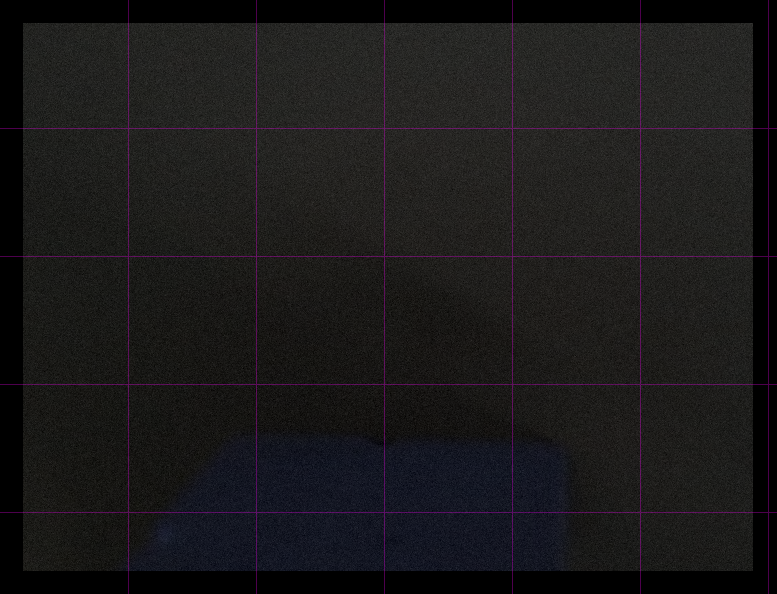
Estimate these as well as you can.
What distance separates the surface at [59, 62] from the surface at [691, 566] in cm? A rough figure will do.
14
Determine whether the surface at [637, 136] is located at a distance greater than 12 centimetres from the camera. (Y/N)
Y
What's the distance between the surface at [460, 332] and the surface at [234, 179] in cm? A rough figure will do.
5
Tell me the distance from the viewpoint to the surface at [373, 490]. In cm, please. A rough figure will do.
17
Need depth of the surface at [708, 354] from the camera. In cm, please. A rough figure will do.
18
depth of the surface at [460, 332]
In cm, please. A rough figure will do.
18
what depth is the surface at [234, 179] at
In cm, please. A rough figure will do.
18
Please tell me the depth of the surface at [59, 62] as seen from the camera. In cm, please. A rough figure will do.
18
